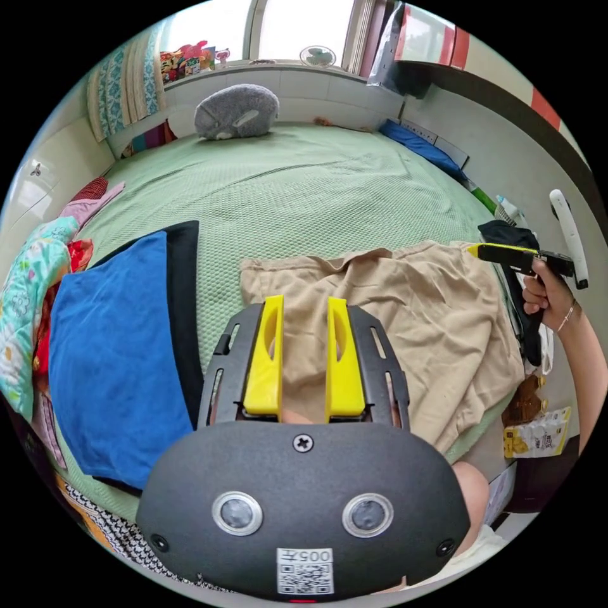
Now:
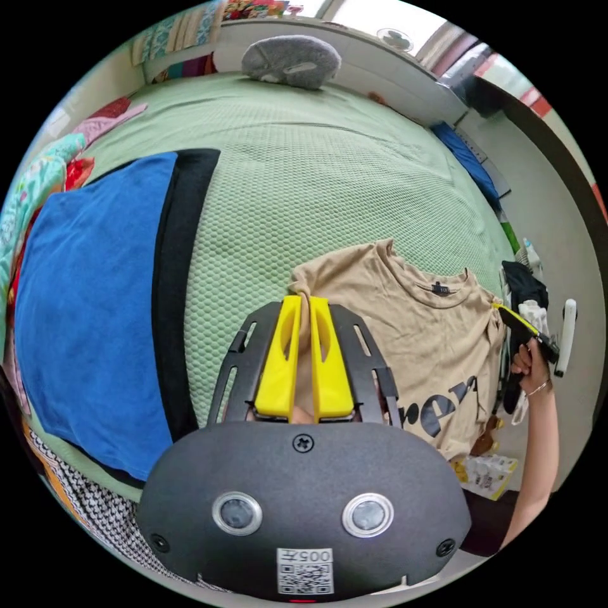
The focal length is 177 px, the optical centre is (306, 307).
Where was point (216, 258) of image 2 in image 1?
[214, 305]
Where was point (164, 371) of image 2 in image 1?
[190, 395]
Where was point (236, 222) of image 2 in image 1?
[224, 275]
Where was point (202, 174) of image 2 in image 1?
[190, 244]
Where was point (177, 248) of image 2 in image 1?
[184, 304]
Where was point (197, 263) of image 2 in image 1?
[201, 312]
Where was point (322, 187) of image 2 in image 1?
[284, 227]
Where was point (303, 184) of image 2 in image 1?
[269, 230]
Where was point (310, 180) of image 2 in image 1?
[274, 224]
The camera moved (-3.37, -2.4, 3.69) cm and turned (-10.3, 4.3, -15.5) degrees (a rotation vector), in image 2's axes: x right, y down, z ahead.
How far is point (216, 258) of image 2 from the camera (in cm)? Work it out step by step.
Match in image 1: (214, 305)
Lens distortion: too large to triangulate
Depth: about 15.8 cm
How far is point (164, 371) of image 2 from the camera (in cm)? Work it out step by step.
Match in image 1: (190, 395)
Lens distortion: too large to triangulate
Depth: about 11.1 cm
